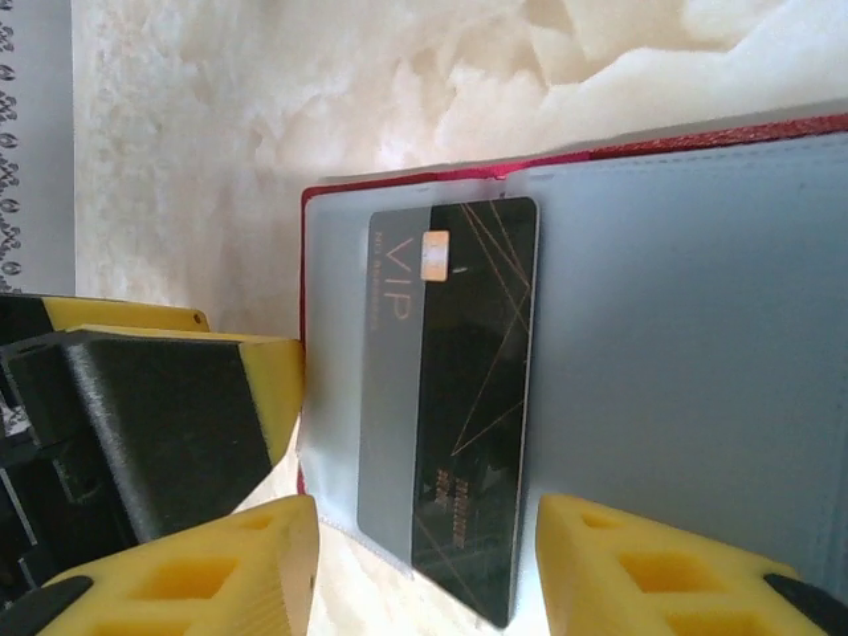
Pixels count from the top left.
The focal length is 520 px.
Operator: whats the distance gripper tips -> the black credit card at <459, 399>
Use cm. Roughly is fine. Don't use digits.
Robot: three centimetres
